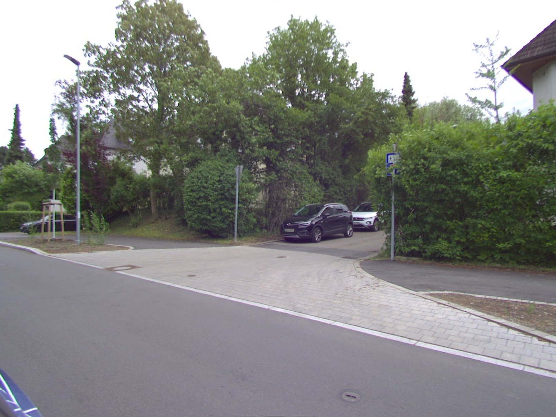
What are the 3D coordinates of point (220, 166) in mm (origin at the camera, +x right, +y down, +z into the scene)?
(-2555, -1816, 15339)

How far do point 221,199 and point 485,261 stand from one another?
9977 millimetres

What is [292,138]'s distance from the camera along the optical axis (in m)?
17.1

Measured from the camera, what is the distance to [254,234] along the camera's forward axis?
1601 cm

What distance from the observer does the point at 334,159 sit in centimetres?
1984

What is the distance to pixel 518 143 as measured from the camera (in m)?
7.89

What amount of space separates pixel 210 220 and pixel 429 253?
29.6 feet

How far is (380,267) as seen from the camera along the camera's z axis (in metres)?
8.70

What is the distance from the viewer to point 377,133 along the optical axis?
18598 mm

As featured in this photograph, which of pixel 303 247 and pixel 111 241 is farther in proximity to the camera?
pixel 111 241

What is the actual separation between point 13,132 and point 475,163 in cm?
6276

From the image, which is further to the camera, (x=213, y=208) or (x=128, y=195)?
(x=128, y=195)

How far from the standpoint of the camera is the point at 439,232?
982 cm

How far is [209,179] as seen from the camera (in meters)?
14.8

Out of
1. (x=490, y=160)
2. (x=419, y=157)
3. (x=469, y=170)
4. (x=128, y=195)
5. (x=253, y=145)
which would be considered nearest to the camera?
(x=490, y=160)

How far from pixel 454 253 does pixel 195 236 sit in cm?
1209

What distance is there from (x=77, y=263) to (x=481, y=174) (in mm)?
12036

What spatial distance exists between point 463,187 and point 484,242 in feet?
6.72

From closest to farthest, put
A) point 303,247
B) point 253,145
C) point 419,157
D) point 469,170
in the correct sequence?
point 469,170 → point 419,157 → point 303,247 → point 253,145

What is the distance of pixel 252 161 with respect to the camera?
1751 centimetres

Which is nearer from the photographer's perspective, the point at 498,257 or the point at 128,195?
the point at 498,257

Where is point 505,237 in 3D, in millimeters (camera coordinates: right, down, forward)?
(5594, 689, 8567)

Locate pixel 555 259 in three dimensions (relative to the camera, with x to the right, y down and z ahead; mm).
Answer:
(6366, 1139, 7980)
